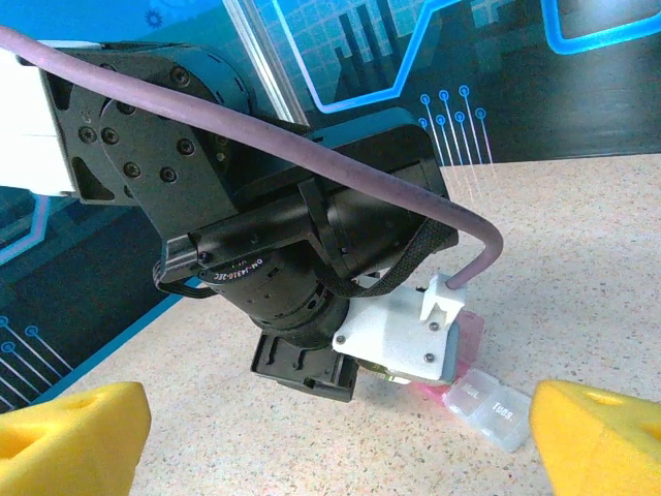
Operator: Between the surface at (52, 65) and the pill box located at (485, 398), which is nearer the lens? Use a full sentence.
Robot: Of the pill box located at (485, 398) and the surface at (52, 65), the lower depth value goes to the surface at (52, 65).
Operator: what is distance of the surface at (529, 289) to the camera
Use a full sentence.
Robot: Seen from the camera, the surface at (529, 289) lies at a depth of 15.7 inches.
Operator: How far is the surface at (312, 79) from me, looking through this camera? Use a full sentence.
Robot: In camera coordinates, the surface at (312, 79) has a depth of 32.6 inches.
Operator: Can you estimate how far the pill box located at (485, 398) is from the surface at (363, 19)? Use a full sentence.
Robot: The surface at (363, 19) and the pill box located at (485, 398) are 24.5 inches apart.
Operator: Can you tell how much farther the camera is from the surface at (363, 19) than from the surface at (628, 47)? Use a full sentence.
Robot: The extra depth of the surface at (363, 19) over the surface at (628, 47) is 8.2 inches.
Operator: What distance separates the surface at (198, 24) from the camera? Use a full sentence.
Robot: In this image, the depth of the surface at (198, 24) is roughly 30.4 inches.
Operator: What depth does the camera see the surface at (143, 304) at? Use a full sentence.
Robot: From where the picture was taken, the surface at (143, 304) is about 29.9 inches away.
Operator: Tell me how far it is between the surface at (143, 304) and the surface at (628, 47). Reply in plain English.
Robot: Straight-line distance, the surface at (143, 304) to the surface at (628, 47): 32.6 inches.
